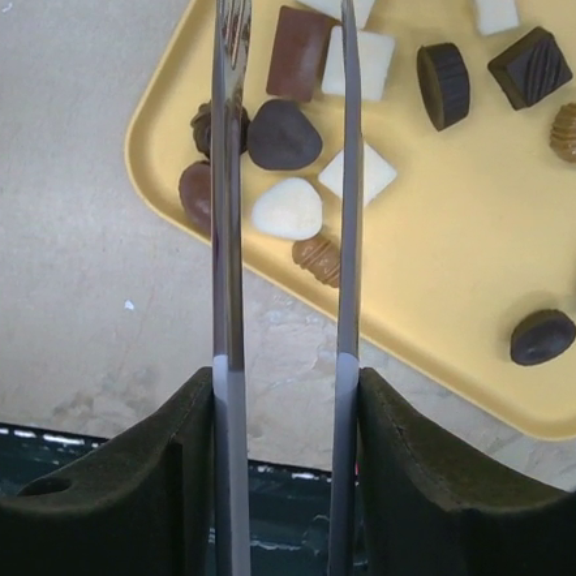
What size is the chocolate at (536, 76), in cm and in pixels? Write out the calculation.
True size: about 2.6 cm
Opposite edges: (515, 44), (548, 94)
Size in pixels = sqrt((548 - 515)^2 + (94 - 44)^2) = 60 px
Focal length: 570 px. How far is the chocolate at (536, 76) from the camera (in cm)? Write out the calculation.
Depth = focal length * true size / size in pixels = 570 * 2.6 / 60 = 24.7 cm
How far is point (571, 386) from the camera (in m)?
0.333
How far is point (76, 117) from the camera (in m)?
0.274
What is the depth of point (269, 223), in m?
0.274
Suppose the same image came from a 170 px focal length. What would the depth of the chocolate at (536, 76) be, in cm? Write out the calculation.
Depth = focal length * true size / size in pixels = 170 * 2.6 / 60 = 7.4 cm
